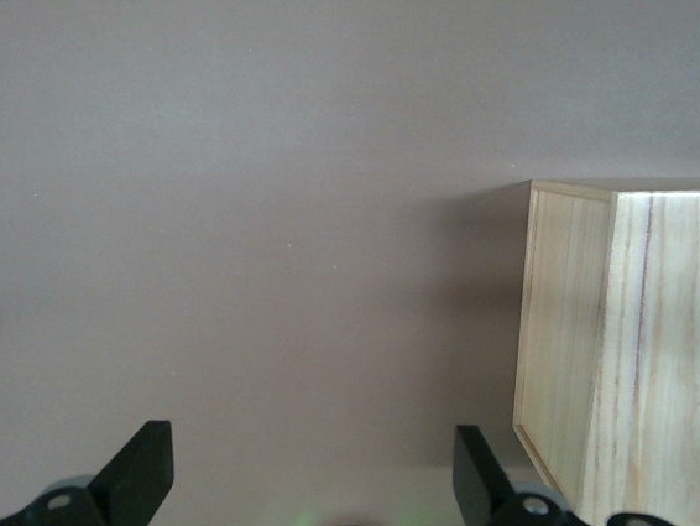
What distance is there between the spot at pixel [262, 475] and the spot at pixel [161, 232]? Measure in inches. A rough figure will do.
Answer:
15 in or so.
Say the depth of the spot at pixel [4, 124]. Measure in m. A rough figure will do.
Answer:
Maybe 0.60 m.
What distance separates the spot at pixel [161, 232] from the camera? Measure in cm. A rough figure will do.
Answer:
I'd say 63 cm.
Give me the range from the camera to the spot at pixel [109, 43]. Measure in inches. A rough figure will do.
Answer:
Close to 23 in.
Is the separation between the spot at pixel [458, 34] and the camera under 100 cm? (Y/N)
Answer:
Y
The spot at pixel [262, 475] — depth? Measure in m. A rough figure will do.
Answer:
About 0.70 m.
